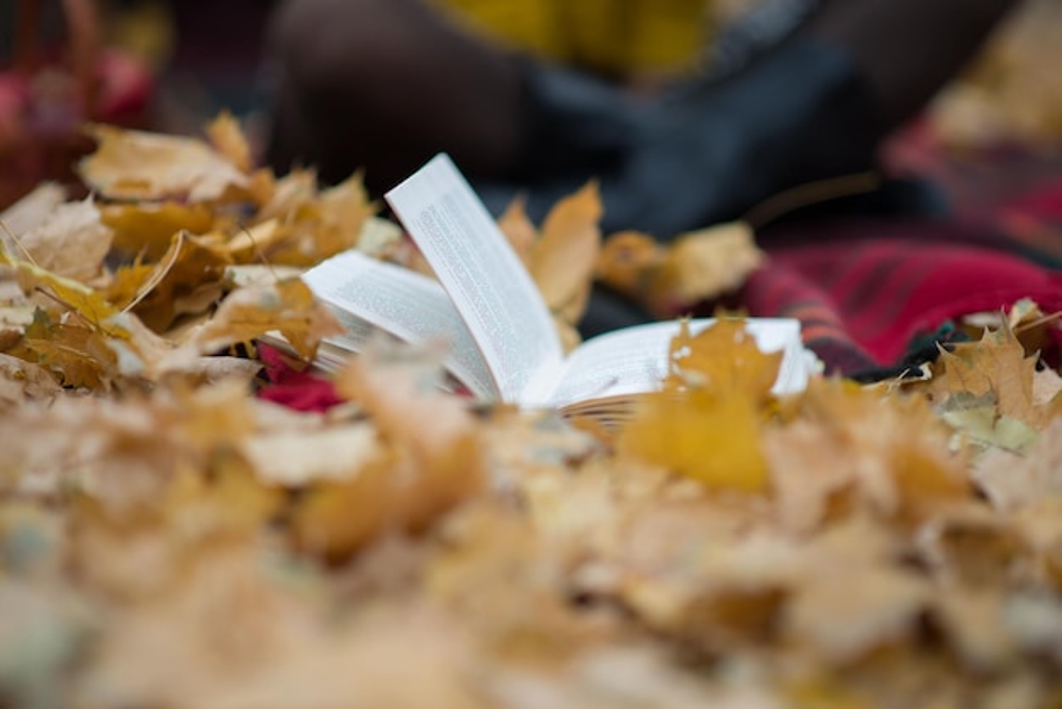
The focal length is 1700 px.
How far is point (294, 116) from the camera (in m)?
1.254
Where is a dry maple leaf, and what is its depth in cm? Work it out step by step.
Location: (411, 458)
Opposite edges: (341, 557), (440, 353)
Size in pixels = √((440 - 341)² + (557 - 353)²) = 227 px
Actual size ≈ 8.0 cm
Distance from the camera = focal length × actual size / size in pixels = 1700 × 8.0 / 227 = 59.9 cm
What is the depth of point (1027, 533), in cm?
61.2
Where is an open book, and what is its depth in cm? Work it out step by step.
Location: (503, 312)
Opposite edges: (314, 267), (798, 389)
Size in pixels = √((798 - 314)² + (389 - 267)²) = 499 px
Actual size ≈ 23.0 cm
Distance from the camera = focal length × actual size / size in pixels = 1700 × 23.0 / 499 = 78.4 cm
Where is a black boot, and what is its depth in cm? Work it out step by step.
Location: (718, 143)
Opposite edges: (494, 207), (867, 99)
Size in pixels = √((867 - 494)² + (207 - 99)²) = 388 px
Actual size ≈ 28.7 cm
Distance from the camera = focal length × actual size / size in pixels = 1700 × 28.7 / 388 = 125.7 cm
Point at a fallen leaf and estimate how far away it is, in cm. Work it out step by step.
Location: (569, 253)
Opposite edges: (558, 314), (584, 187)
Size in pixels = √((584 - 558)² + (314 - 187)²) = 130 px
Actual size ≈ 7.0 cm
Distance from the camera = focal length × actual size / size in pixels = 1700 × 7.0 / 130 = 91.5 cm
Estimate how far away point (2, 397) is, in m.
0.687
